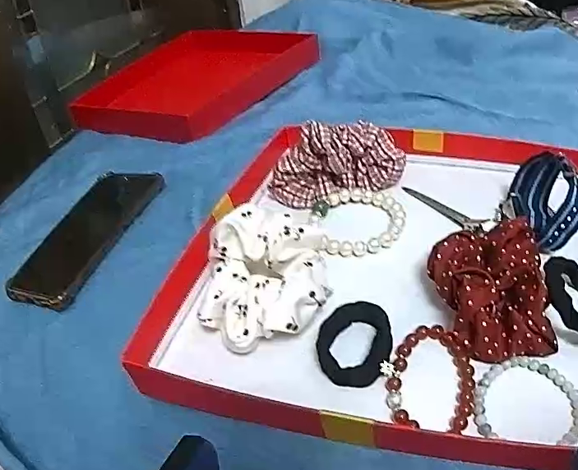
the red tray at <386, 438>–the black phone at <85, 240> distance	292 mm
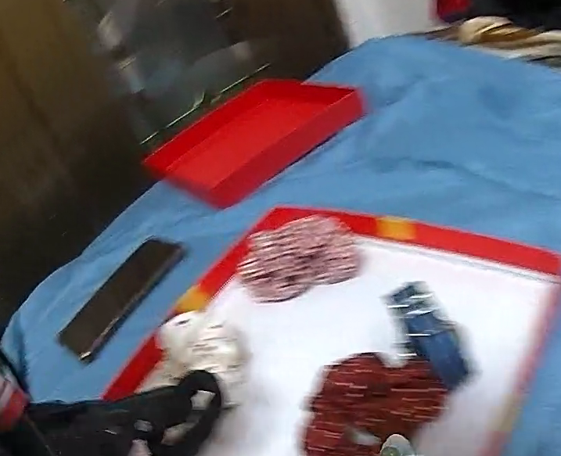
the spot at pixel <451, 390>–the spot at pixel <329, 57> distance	1083 mm
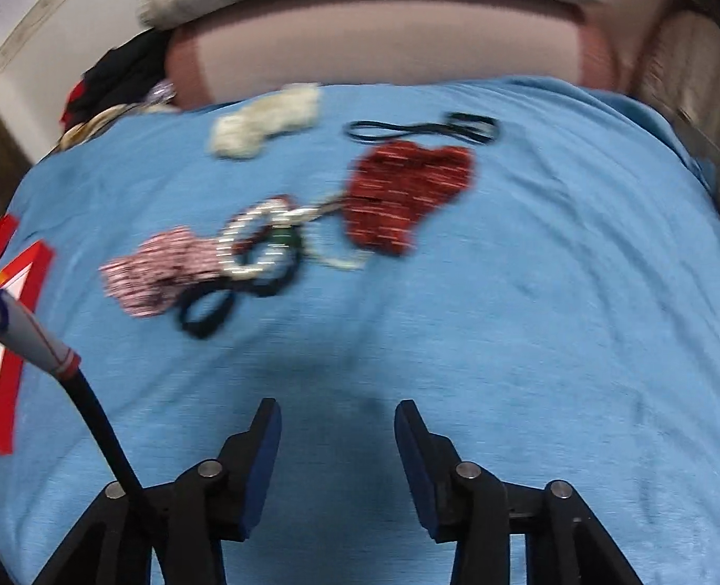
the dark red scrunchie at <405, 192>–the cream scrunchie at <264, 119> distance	189 mm
